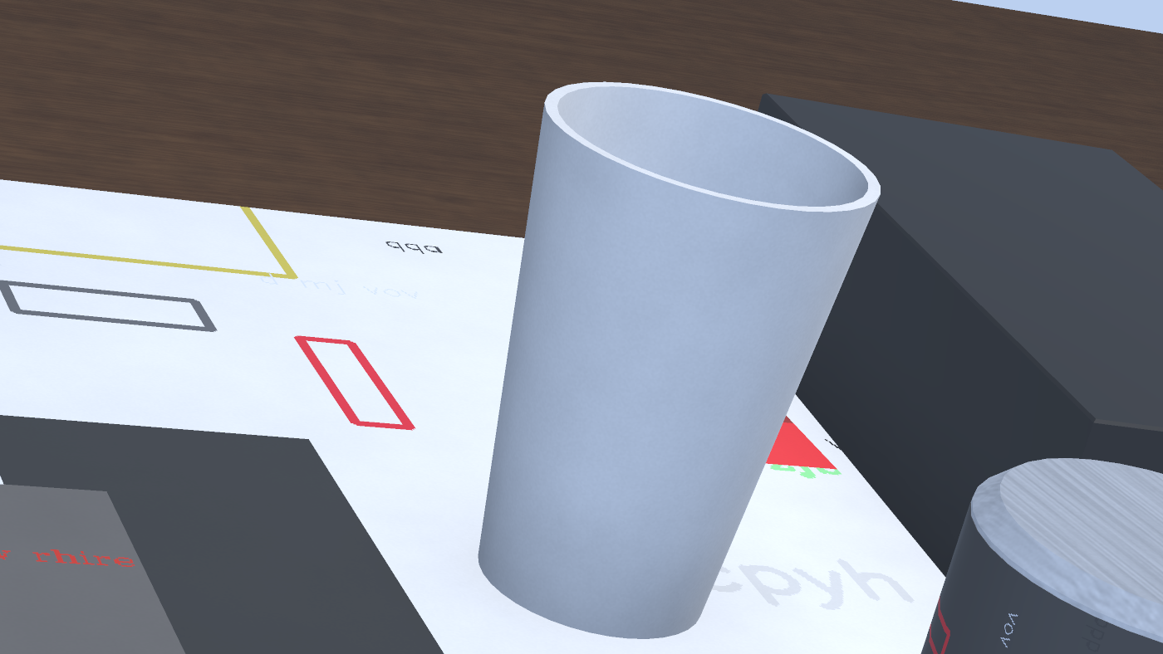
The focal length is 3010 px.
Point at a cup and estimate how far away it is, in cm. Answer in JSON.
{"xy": [656, 345], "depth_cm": 67.3}
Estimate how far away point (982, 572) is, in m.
0.535
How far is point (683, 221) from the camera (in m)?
0.660
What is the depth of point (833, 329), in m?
0.871
